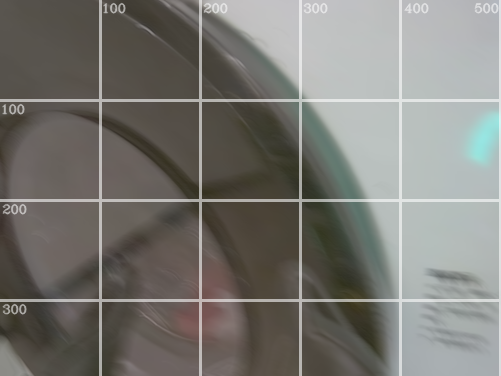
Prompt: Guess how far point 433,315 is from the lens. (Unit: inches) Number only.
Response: 8.1

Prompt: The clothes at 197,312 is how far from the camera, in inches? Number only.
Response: 12.1

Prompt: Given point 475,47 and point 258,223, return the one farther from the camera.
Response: point 258,223

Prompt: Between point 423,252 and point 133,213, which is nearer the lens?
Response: point 423,252

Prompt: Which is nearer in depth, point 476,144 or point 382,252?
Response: point 476,144

